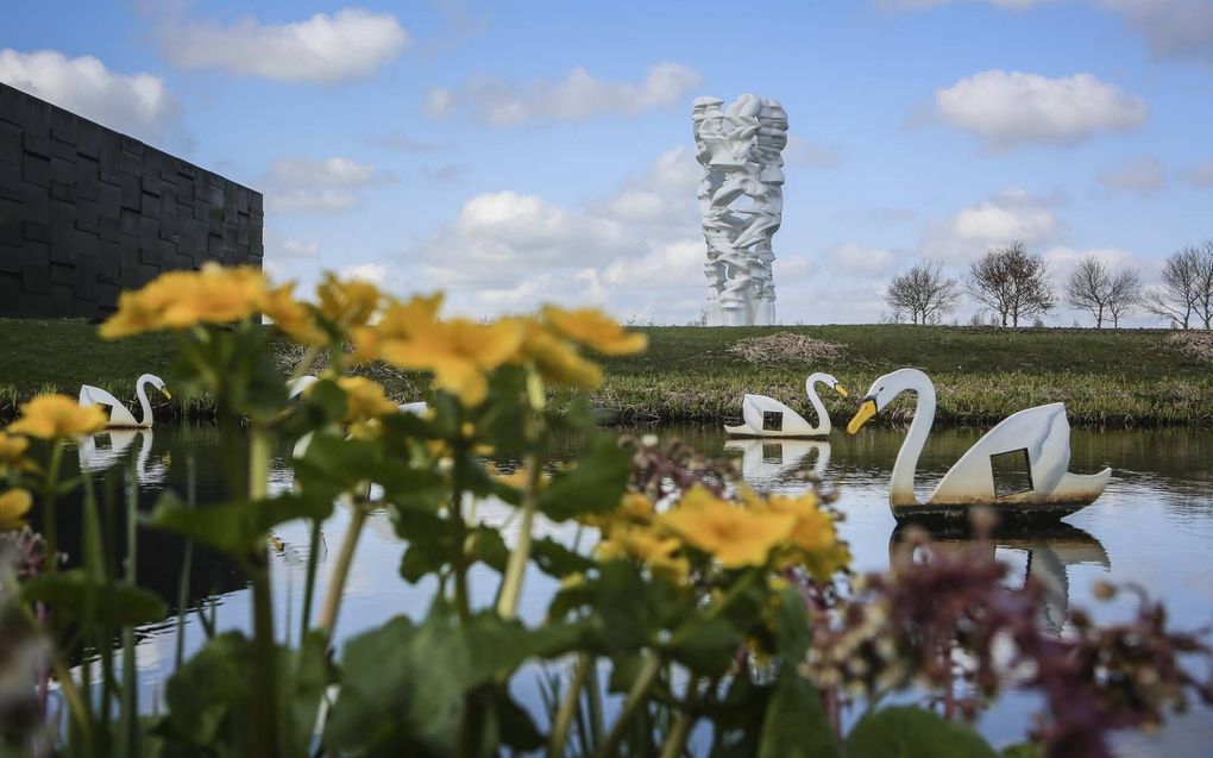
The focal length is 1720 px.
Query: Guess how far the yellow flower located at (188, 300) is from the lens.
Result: It's 43.5cm away.
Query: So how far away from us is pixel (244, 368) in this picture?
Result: Maybe 43.5cm.
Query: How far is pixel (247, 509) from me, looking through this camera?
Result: Close to 43.4cm.
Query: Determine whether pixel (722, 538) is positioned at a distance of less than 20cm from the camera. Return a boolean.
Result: false
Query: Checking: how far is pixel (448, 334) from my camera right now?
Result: Around 42.2cm.
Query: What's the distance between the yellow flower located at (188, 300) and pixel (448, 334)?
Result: Best guess: 6.9cm.
